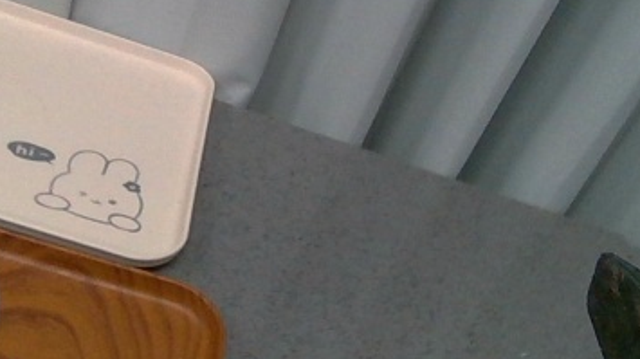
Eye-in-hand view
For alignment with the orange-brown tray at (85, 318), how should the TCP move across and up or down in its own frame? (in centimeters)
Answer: 8.1 centimeters left, then 21.9 centimeters down
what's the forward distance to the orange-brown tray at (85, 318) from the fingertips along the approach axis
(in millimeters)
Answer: 202 millimeters
